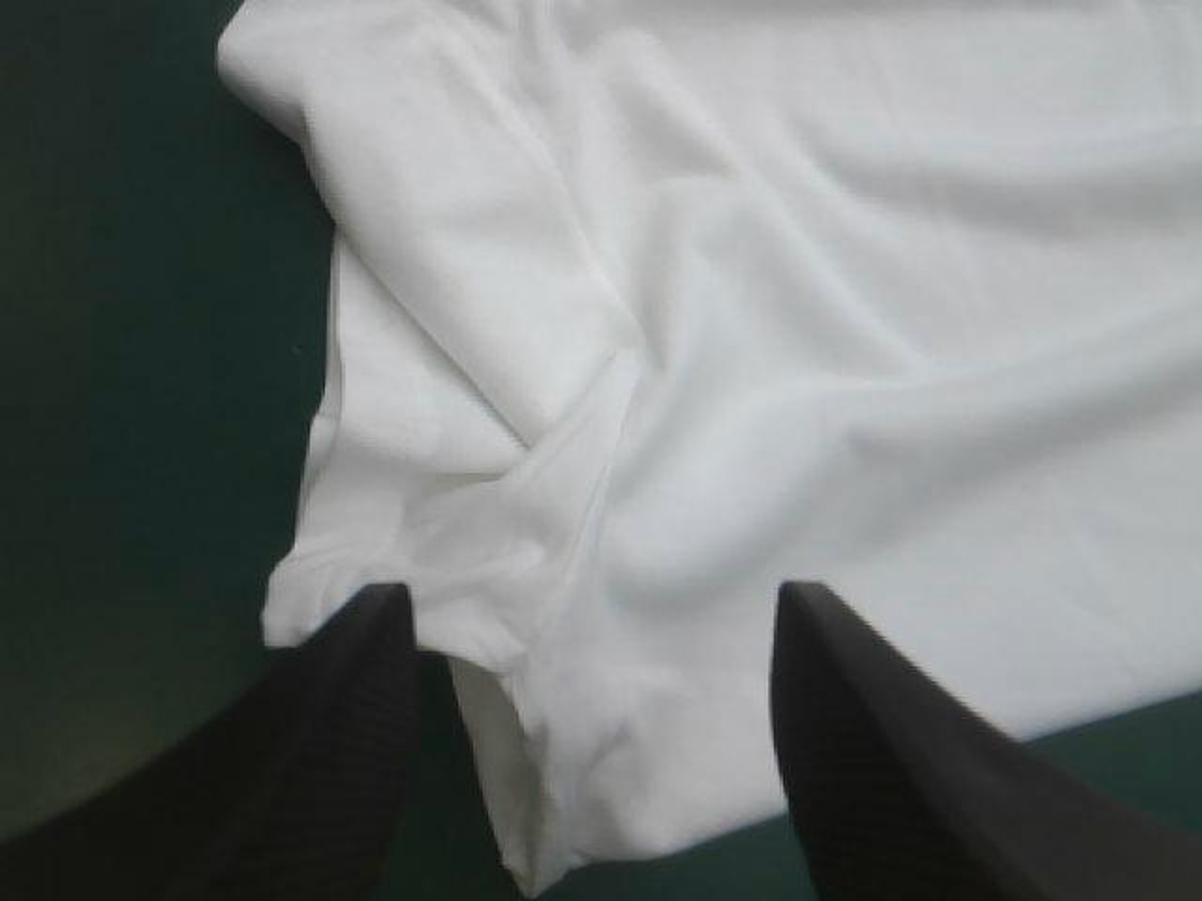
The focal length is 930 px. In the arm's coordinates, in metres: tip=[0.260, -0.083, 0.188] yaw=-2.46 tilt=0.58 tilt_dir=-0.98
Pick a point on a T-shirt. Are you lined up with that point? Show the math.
T-shirt: pixel (727, 299)
Spot straight below the gripper: (576, 631)
Error right in the image ≈ 0.042 m
Error up in the image ≈ 0.084 m
Image right, in the arm's axes = (cos(yaw), sin(yaw)) = (cos(-2.46), sin(-2.46)) = (-0.777, -0.630)
Image up, in the arm's axes = (-sin(yaw), cos(yaw)) = (0.630, -0.777)
Move = error right × image right + error up × image up = 0.042 × (-0.777, -0.630) + 0.084 × (0.630, -0.777) = (0.020, -0.092) m
New position = tip + move = (0.260, -0.083) + (0.020, -0.092) = (0.280, -0.175) m
Distance to move = √(0.020² + (-0.092)²) = 0.094 m
Lined up (within 0.02 m)? 0.094 ≥ 0.02, so no
